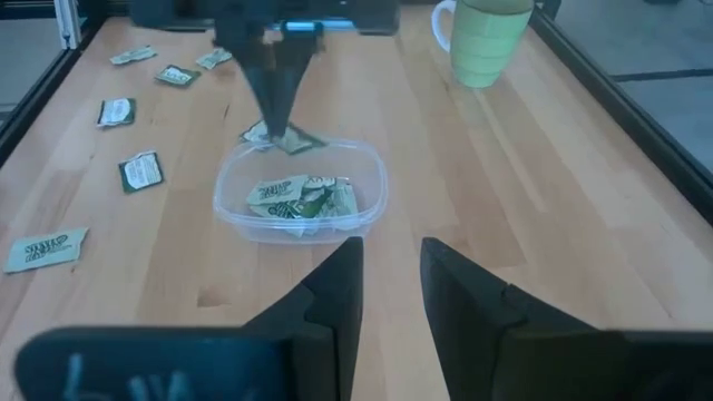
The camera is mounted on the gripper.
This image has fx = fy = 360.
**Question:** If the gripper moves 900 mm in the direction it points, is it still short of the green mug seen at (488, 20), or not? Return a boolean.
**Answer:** False

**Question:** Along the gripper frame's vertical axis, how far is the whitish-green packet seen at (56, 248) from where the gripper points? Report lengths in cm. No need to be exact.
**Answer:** 10 cm down

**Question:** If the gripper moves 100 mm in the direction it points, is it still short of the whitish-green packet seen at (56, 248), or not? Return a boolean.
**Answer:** True

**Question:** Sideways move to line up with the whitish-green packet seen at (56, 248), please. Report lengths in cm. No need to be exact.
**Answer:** 28 cm to the left

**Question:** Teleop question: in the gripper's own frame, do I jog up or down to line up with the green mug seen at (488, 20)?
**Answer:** Up

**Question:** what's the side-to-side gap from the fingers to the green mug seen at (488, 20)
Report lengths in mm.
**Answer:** 139 mm to the right

